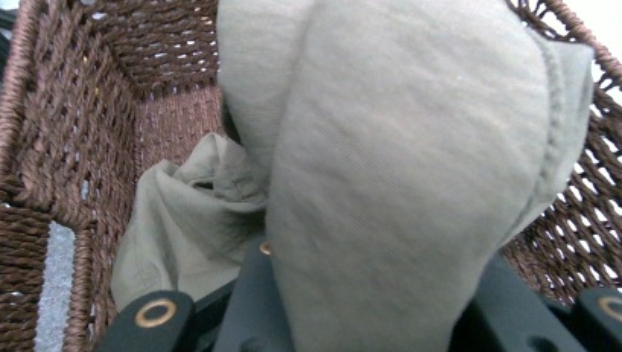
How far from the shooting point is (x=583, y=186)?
0.163 metres

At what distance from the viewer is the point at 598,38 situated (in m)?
0.146

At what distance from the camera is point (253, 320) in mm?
62

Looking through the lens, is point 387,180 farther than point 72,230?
No

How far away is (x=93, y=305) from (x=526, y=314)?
18.0cm

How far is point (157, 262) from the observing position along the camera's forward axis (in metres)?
0.185

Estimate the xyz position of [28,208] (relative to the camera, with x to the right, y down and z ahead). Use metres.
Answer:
(-0.113, 0.013, 0.133)

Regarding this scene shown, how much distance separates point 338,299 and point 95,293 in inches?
6.10

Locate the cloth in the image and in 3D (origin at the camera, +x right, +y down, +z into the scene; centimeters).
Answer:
(403, 182), at (1.5, 0.1, 5.3)

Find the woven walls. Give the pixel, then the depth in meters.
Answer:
[61, 130], 0.165 meters

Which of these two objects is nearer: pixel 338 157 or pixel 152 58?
pixel 338 157

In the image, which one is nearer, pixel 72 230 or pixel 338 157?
pixel 338 157

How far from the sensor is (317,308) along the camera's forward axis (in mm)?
62

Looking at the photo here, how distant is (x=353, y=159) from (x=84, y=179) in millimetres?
175

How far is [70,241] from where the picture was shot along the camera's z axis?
166 millimetres

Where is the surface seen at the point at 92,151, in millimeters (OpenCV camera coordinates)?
(-125, -14, 189)

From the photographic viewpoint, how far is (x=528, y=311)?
6.2 centimetres

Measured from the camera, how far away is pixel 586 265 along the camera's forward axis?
0.173m

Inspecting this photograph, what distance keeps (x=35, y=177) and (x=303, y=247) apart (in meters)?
0.140
